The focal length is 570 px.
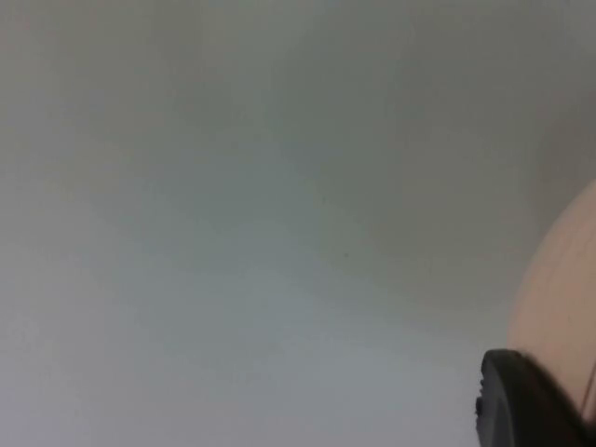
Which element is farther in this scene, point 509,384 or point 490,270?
point 490,270

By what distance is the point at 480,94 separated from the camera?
0.23 meters

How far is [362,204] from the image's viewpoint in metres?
0.23

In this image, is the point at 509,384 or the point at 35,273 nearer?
the point at 509,384

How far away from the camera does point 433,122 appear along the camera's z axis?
0.762 feet

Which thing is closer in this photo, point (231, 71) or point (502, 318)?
point (231, 71)

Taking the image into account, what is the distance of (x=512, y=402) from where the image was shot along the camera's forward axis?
0.312 feet

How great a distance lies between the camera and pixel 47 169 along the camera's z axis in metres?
0.22

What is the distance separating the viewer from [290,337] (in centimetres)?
24.1

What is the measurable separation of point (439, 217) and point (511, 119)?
0.05 meters

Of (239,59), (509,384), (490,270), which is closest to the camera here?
(509,384)

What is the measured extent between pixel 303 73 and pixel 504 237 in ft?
0.35

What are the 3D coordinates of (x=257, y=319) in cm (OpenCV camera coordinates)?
(-1.8, 3.6, 23.9)

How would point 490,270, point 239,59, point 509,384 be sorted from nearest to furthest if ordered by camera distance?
point 509,384 → point 239,59 → point 490,270

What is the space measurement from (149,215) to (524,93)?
15.9 cm

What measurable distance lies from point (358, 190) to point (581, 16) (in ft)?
0.37

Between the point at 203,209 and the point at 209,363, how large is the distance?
0.07m

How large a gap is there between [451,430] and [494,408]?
0.16 meters

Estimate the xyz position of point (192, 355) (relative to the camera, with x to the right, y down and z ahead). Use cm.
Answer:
(-4.6, 5.1, 23.9)

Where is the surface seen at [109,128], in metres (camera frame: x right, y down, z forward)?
(-0.074, -0.041, 0.223)

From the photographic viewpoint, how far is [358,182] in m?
0.23

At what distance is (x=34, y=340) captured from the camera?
0.762ft

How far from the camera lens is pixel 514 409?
3.66 inches
